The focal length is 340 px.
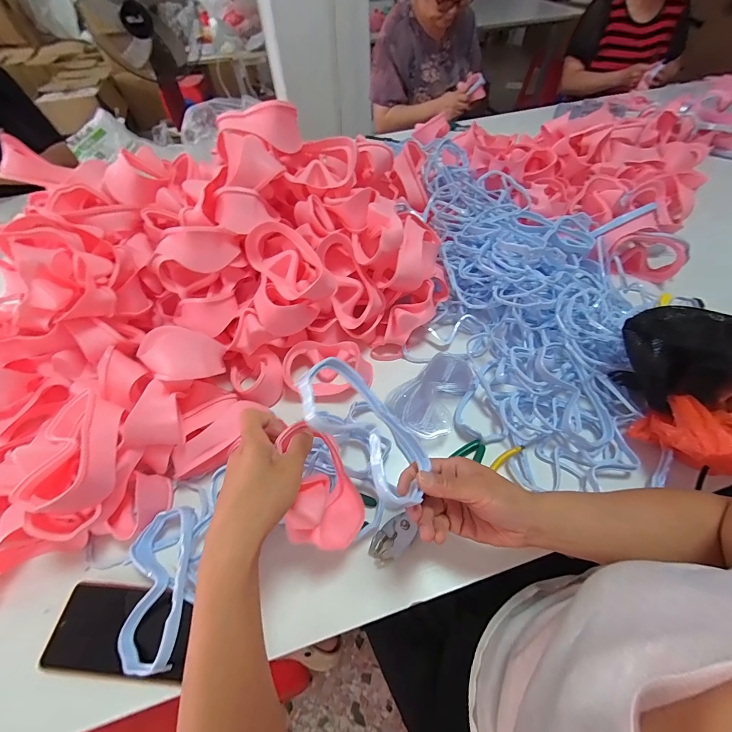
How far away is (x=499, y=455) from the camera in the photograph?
1.553 ft

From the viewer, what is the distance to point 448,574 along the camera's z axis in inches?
15.32

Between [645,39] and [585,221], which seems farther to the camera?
[645,39]

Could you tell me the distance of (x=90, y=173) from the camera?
53.5 cm

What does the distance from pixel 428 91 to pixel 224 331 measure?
135.0cm

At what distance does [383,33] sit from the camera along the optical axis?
47.79 inches

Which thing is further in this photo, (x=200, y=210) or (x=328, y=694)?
(x=328, y=694)

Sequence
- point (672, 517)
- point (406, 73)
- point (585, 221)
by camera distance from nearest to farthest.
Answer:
1. point (672, 517)
2. point (585, 221)
3. point (406, 73)

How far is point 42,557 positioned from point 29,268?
355 mm

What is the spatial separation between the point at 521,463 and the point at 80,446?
531mm

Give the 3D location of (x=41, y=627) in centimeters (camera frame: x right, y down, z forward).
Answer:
(-37.4, 30.2, 39.0)

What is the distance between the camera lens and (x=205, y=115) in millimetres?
792

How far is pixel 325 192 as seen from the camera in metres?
0.536

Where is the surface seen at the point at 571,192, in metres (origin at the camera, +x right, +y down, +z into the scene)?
(0.474, -0.400, 0.779)

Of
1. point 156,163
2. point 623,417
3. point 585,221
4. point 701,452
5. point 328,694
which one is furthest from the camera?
point 328,694

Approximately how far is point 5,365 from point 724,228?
5.175 ft

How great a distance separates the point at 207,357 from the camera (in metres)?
0.425

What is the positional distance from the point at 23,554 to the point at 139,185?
503mm

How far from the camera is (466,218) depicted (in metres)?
0.670

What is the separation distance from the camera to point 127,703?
1.112 ft

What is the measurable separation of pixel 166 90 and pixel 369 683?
107.48 inches

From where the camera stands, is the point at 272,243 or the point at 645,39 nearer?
the point at 272,243

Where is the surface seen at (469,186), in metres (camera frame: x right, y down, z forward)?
(0.225, -0.388, 0.730)
